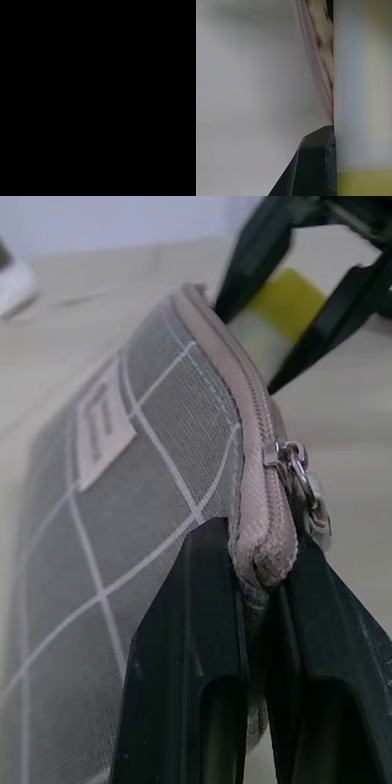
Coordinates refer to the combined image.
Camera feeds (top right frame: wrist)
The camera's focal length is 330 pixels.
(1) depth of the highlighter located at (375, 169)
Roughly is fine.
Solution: 3 in
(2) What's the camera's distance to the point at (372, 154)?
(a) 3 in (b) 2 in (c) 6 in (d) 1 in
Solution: (a) 3 in
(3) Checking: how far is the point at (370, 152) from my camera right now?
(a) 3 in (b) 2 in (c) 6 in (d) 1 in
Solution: (a) 3 in
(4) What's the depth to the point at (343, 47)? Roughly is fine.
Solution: 4 in
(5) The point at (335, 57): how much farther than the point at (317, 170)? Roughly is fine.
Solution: 1 in
